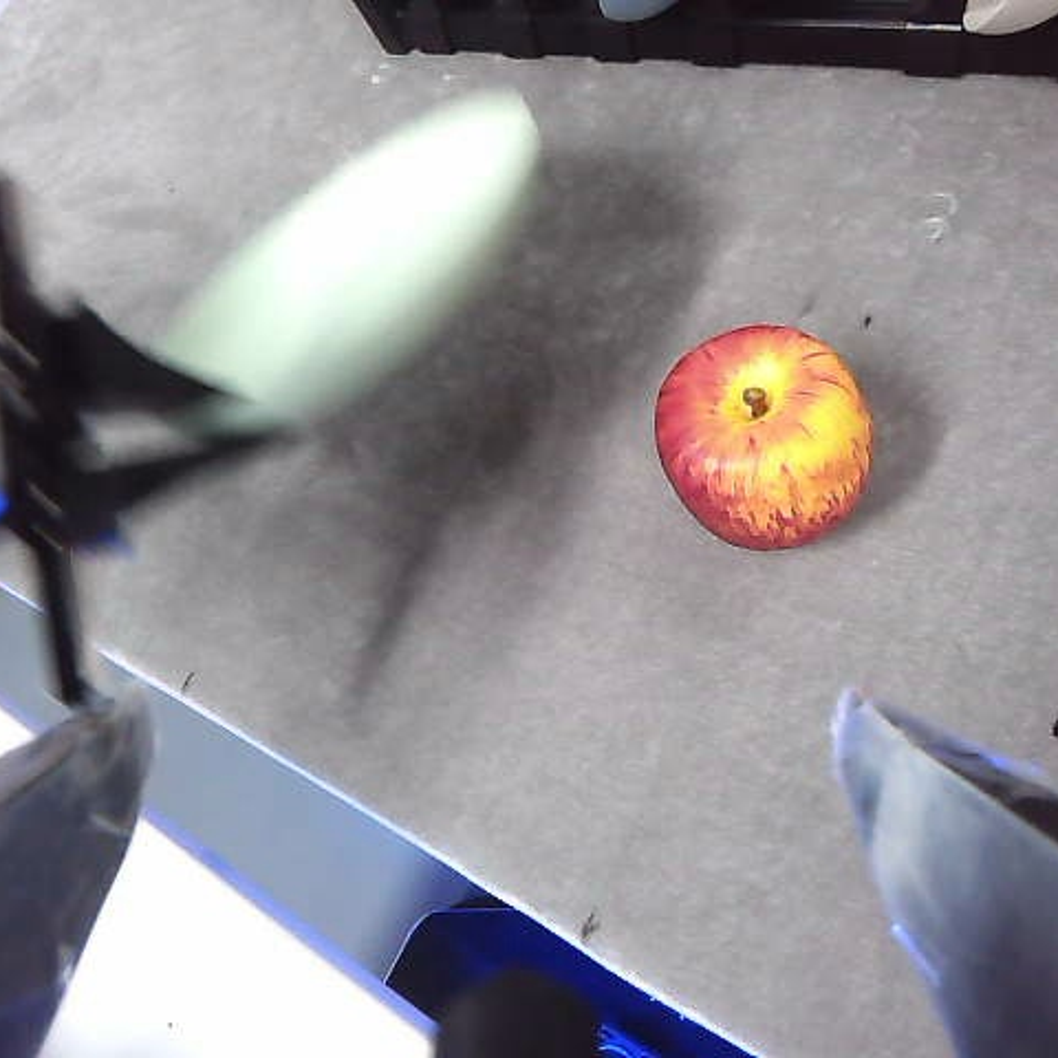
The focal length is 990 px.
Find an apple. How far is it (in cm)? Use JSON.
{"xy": [761, 408], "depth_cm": 32.4}
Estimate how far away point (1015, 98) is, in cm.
39.8
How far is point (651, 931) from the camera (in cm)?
33.1
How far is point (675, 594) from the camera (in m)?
0.375
